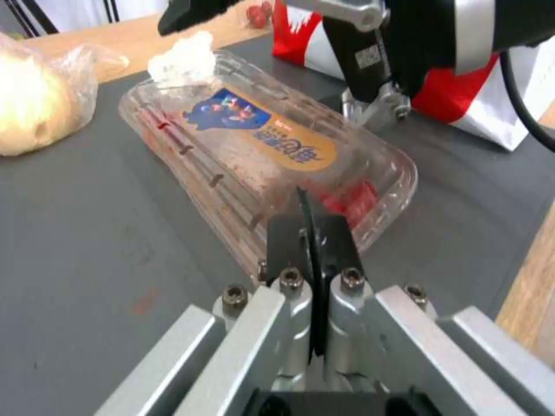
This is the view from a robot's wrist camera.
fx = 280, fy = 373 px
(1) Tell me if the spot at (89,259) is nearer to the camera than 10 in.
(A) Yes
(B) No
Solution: A
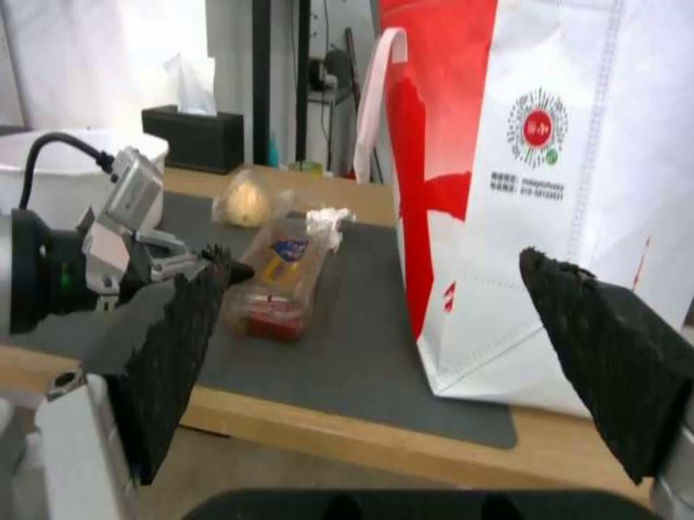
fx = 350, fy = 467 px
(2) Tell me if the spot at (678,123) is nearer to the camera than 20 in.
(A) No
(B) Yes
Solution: B
